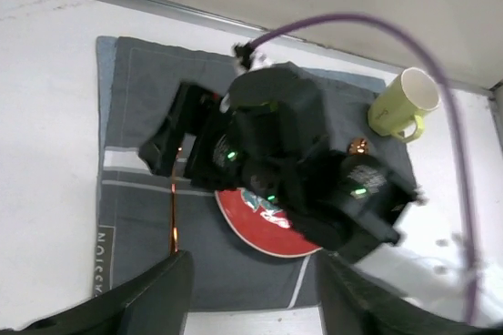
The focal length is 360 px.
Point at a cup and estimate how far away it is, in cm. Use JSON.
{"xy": [411, 96], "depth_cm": 61.0}
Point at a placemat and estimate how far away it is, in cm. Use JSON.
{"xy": [140, 72], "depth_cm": 53.0}
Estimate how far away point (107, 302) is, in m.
0.089
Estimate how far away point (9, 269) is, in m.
0.406
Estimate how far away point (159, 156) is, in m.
0.375
